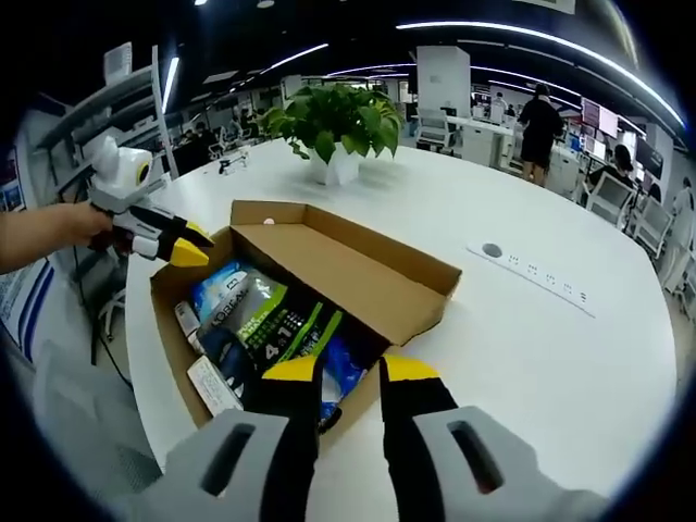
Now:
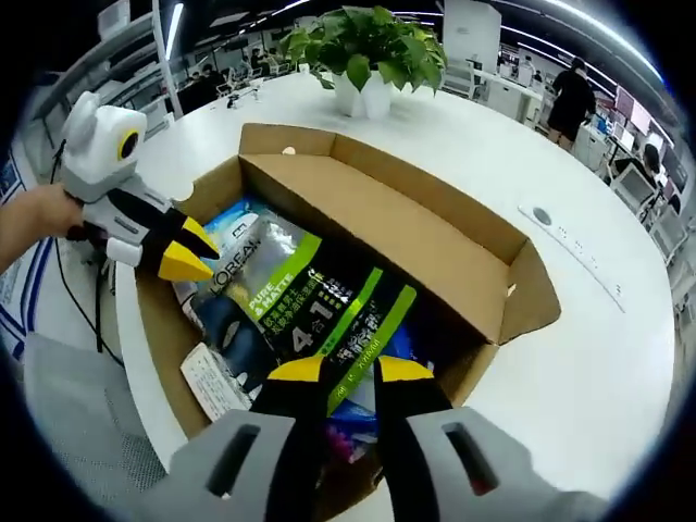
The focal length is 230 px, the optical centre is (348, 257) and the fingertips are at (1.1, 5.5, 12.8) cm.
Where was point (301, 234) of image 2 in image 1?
[275, 285]
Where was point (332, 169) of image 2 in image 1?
[301, 235]
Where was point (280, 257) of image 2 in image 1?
[260, 300]
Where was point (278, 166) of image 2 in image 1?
[260, 237]
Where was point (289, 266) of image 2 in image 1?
[266, 306]
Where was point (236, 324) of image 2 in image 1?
[229, 345]
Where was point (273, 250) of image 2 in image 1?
[256, 296]
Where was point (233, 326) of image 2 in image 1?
[227, 346]
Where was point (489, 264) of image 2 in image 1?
[420, 295]
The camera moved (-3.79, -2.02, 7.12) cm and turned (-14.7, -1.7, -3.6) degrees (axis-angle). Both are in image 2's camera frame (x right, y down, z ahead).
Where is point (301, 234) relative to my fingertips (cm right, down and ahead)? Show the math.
Same point in image 1: (275, 285)
Lens distortion: too large to triangulate
Depth by eye ≈ 17.6 cm
Right of the camera = (x − centre x) × depth / focal length = (301 − 348) × 17.6 / 230 = -3.6 cm
Down from the camera = (y − centre y) × depth / focal length = (234 − 257) × 17.6 / 230 = -1.8 cm
Offset = (right, down, depth) − fingertips = (-3.6, -1.8, 17.6) − (1.1, 5.5, 12.8) = (-4.7, -7.3, 4.8) cm
Between the fingers? no
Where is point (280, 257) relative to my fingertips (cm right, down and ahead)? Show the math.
Same point in image 1: (260, 300)
Lens distortion: too large to triangulate
Depth by eye ≈ 17.1 cm
Right of the camera ≈ -5.3 cm
Down from the camera ≈ 0.0 cm
Offset = (right, down, depth) − fingertips = (-5.3, 0.0, 17.1) − (1.1, 5.5, 12.8) = (-6.4, -5.5, 4.3) cm
Between the fingers? no
